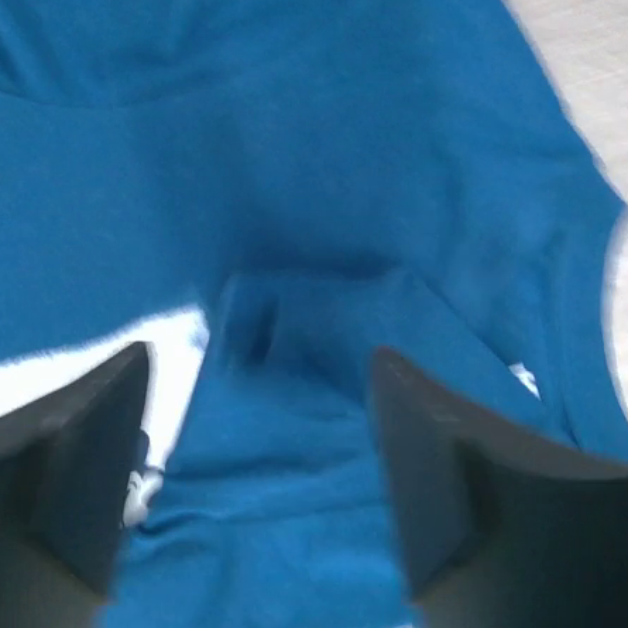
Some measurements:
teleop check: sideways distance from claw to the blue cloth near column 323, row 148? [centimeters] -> Right by 2.7 centimetres.
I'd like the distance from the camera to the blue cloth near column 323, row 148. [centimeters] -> Approx. 24.1 centimetres.
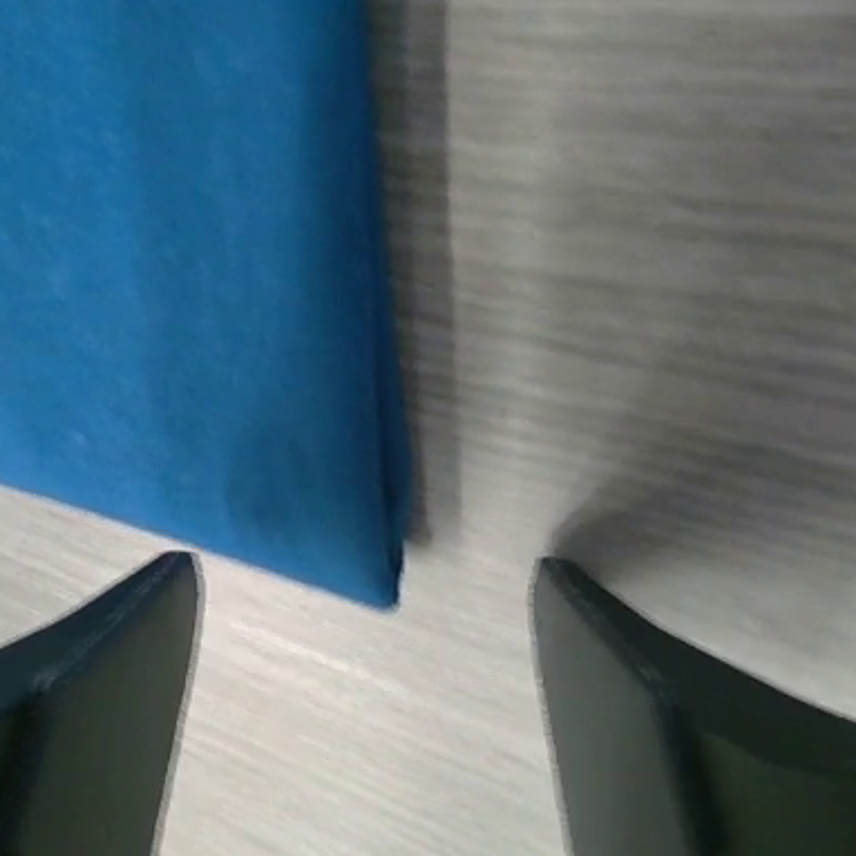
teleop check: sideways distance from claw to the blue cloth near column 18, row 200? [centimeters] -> Left by 5.9 centimetres.
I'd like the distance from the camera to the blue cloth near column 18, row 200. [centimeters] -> Approx. 15.0 centimetres.
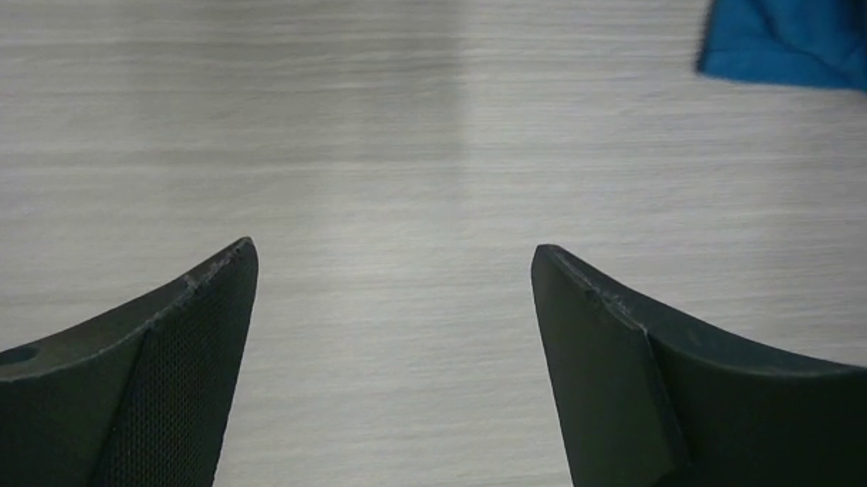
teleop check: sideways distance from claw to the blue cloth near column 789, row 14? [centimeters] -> Right by 17.4 centimetres.
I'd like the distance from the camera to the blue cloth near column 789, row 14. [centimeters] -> Approx. 24.9 centimetres.
